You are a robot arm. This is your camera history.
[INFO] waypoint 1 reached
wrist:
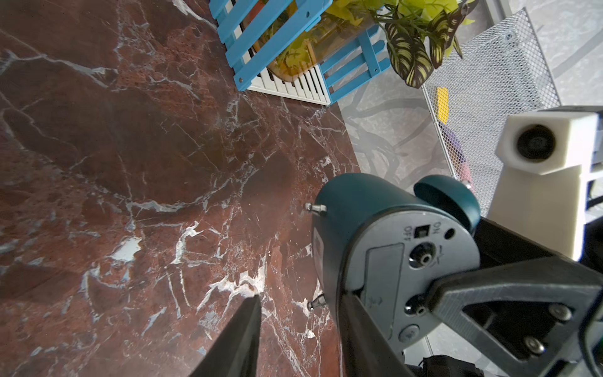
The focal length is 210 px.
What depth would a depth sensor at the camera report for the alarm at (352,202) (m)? 0.104
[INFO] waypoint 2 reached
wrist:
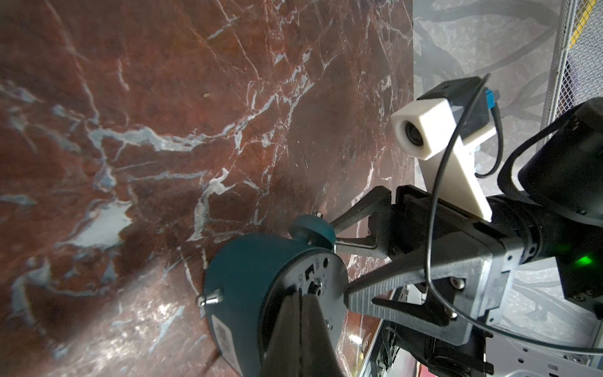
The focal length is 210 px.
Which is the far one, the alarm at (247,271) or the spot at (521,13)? spot at (521,13)
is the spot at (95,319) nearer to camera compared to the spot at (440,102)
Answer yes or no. Yes.
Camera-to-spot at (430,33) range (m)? 0.482
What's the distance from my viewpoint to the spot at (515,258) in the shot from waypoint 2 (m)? 0.123
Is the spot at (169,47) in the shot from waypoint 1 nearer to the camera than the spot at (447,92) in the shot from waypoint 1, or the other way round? spot at (169,47) in the shot from waypoint 1
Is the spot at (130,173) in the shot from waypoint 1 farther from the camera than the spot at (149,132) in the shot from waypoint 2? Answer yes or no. Yes.
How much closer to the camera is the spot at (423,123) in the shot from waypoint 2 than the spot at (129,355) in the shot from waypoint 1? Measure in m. 0.030
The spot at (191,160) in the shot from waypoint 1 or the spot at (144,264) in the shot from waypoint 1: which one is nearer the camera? spot at (144,264) in the shot from waypoint 1
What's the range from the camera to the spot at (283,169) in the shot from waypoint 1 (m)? 0.352
